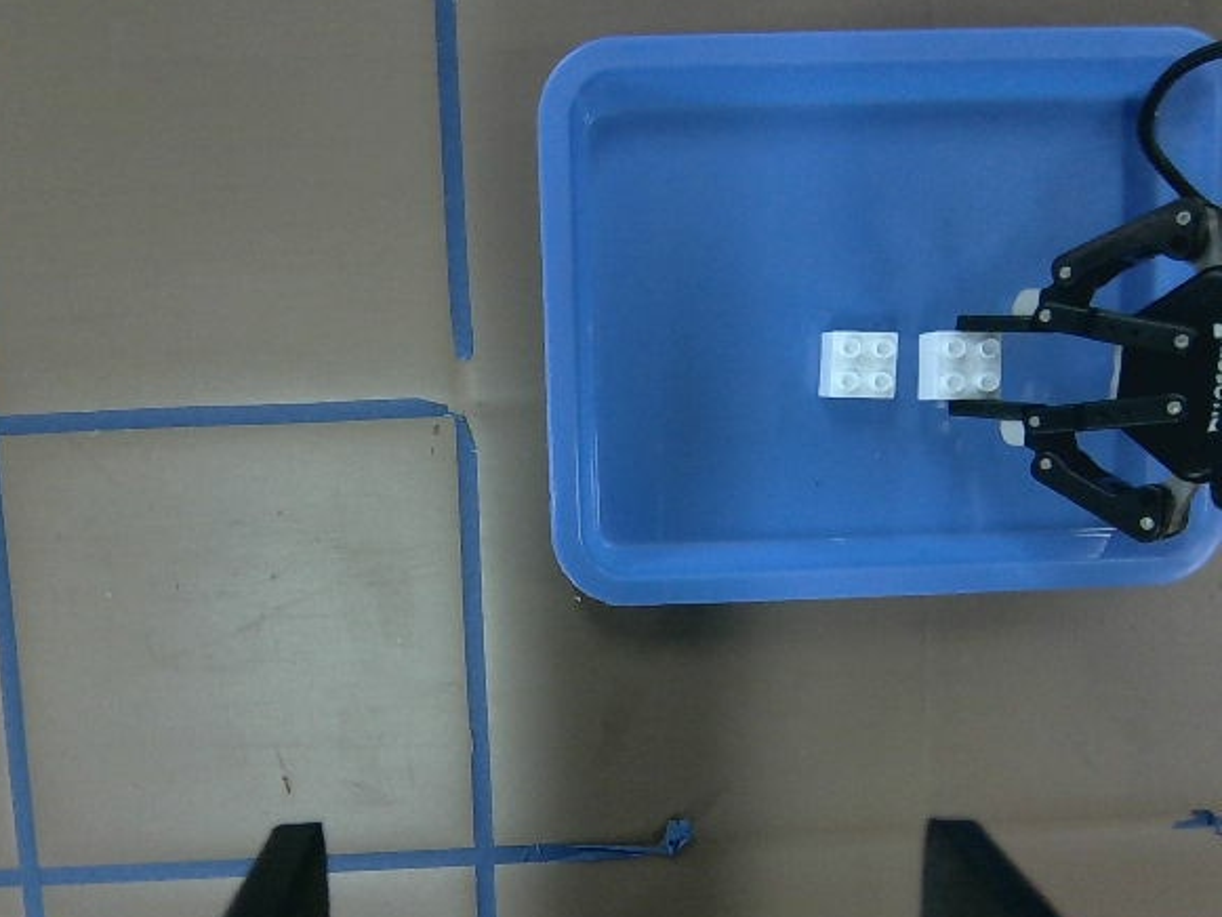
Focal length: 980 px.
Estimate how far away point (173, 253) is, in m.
0.48
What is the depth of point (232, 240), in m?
0.48
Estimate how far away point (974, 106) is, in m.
0.48
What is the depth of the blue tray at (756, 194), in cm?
45.9
